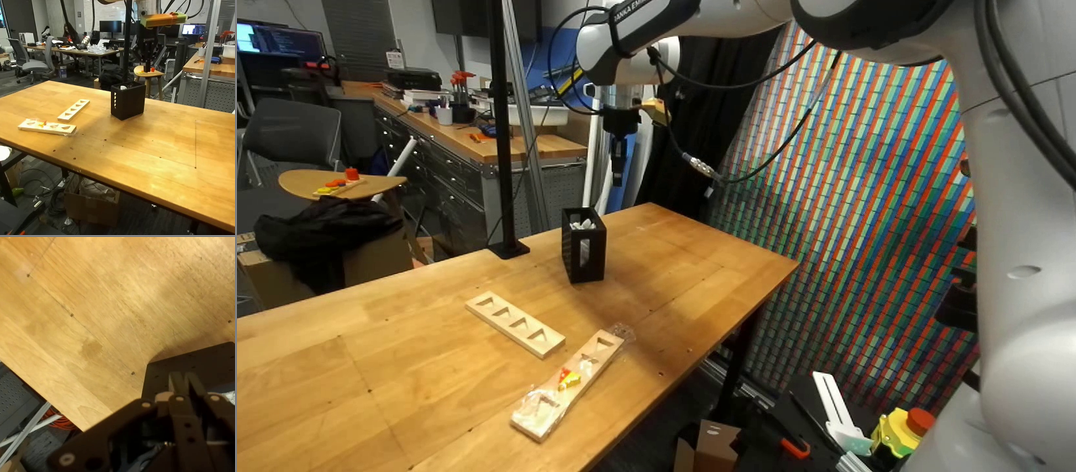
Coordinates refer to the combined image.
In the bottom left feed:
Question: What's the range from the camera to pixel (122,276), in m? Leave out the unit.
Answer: 0.353

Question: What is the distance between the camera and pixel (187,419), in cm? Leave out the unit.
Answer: 9.9

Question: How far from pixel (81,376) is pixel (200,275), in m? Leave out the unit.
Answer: 0.246

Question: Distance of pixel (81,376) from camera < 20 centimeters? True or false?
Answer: false

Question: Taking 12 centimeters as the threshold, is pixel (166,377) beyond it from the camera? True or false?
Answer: true

